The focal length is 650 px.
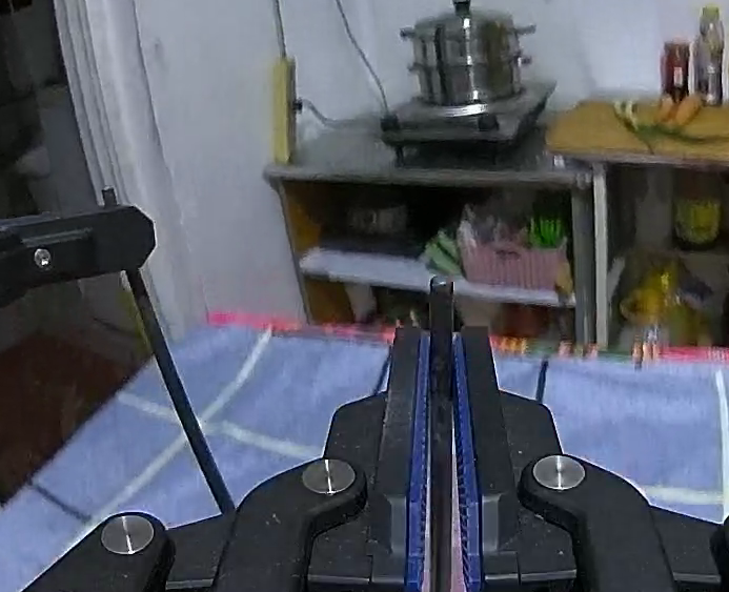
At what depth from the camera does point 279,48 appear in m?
1.409

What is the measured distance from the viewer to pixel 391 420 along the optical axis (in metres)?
0.097

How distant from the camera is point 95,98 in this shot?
1.199 m

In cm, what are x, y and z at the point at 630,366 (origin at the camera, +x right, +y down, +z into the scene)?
(24.4, 7.2, 56.6)

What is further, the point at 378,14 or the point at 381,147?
the point at 378,14

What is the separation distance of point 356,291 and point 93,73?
2.897 feet

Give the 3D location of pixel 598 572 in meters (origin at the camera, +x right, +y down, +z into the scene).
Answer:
(0.025, 0.032, 0.064)

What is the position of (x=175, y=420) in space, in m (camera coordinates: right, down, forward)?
(-0.194, 0.131, 0.640)

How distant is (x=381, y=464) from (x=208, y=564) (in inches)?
1.10

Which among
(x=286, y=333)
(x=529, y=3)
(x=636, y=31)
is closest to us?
(x=286, y=333)

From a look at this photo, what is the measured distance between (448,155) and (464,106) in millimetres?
111

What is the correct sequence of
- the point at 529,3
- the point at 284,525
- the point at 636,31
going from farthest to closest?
the point at 529,3, the point at 636,31, the point at 284,525

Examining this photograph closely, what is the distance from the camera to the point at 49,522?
520 millimetres

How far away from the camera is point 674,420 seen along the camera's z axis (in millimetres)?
505

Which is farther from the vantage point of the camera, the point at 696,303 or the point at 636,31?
the point at 696,303

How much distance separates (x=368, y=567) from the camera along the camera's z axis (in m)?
0.074

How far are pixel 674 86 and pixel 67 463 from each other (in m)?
1.410

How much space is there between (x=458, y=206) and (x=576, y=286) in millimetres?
340

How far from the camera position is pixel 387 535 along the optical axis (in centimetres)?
7.8

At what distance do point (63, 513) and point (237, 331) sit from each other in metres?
0.310

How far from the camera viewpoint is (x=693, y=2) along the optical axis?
48.33 inches

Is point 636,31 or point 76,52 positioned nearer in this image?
point 76,52

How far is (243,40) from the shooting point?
132.2 cm
